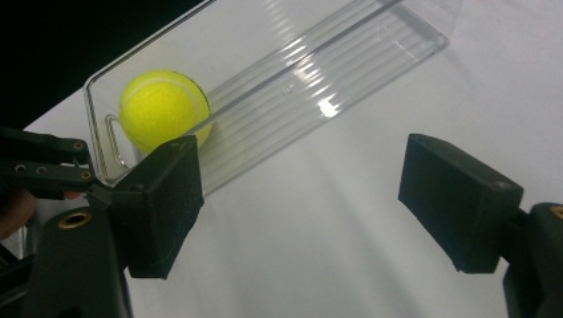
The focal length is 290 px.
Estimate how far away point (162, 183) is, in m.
0.07
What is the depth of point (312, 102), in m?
0.23
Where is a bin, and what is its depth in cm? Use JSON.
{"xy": [319, 73], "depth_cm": 24.4}
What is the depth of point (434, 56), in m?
0.22
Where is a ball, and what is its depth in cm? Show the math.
Location: (162, 110)
Edge pixels: (122, 130), (194, 82)
Apparent span = sqrt((194 - 122)^2 + (130 - 82)^2) = 87 px
Physical span ≈ 6.1 cm
Distance = focal length * physical span / apparent span = 290 * 6.1 / 87 = 20.3 cm
